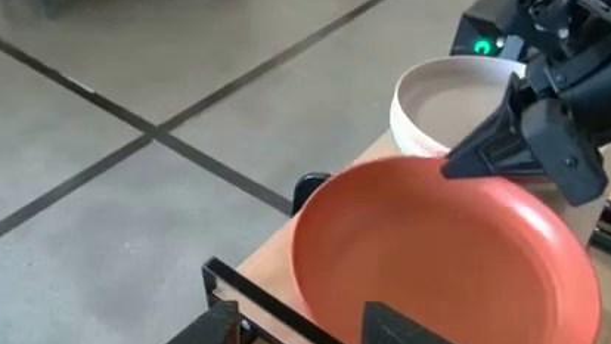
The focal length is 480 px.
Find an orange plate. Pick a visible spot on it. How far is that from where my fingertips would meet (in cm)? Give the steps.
Where the fingertips would meet: pixel (307, 323), depth ≈ 11.0 cm
Orange plate: pixel (455, 250), depth ≈ 35.9 cm
Ahead = object depth - fingertip depth = 35.9 - 11.0 = 24.9 cm
Right of the fingertips ≈ 13.5 cm
Down from the fingertips ≈ -1.1 cm
Distance = √(ahead² + right² + down²) = √(24.9² + 13.5² + (-1.1)²) = 28.3 cm
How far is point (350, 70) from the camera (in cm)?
271.8
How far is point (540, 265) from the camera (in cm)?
33.9
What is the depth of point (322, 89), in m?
2.572
